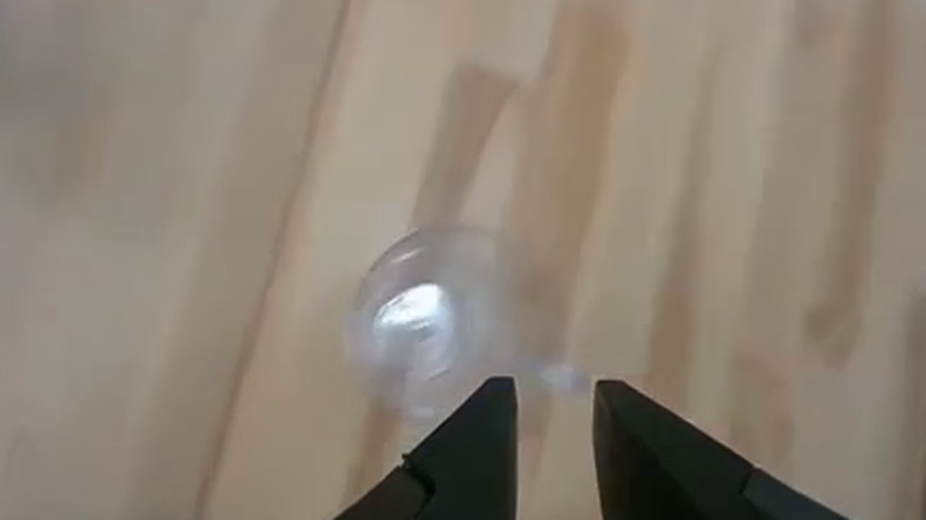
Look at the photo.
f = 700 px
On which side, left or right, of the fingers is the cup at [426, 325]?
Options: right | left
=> left
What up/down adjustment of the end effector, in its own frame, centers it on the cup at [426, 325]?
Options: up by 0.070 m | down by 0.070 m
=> down by 0.070 m
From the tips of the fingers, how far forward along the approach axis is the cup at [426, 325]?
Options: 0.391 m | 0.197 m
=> 0.197 m
